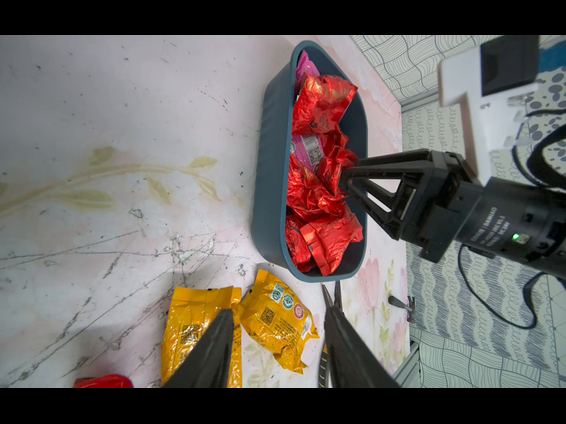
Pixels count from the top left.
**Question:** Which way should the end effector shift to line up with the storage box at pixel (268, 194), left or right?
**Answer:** left

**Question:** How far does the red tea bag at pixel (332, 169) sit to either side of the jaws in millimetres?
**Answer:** right 57 mm

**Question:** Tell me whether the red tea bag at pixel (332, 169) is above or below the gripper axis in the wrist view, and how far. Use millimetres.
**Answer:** up 26 mm

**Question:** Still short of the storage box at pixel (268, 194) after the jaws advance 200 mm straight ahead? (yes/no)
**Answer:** no

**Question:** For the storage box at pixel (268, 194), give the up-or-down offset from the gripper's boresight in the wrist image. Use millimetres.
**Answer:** up 10 mm

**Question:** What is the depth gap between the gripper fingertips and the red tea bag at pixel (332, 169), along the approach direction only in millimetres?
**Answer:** 145 mm

